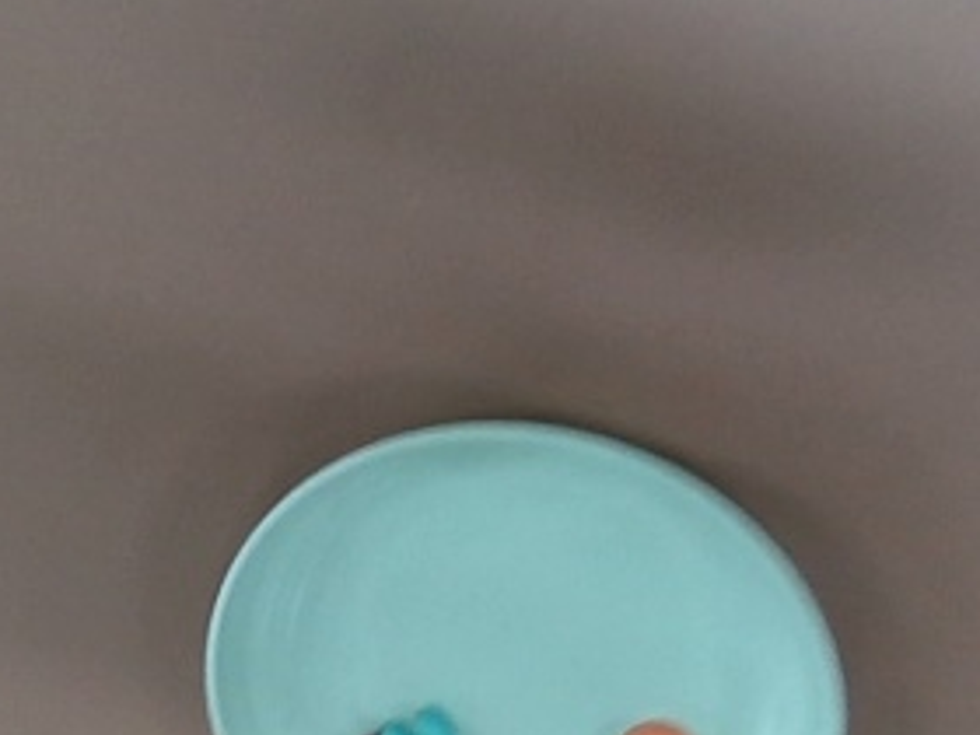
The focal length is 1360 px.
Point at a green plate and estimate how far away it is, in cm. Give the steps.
Position in the image: (551, 586)
Edges: (208, 694), (841, 694)
Apparent span = 841 - 208 = 633 px
True span ≈ 19.7 cm
Distance from the camera = focal length · true span / apparent span = 1360 · 19.7 / 633 = 42.3 cm
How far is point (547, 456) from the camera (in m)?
0.400
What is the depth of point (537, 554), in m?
0.417
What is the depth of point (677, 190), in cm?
36.7
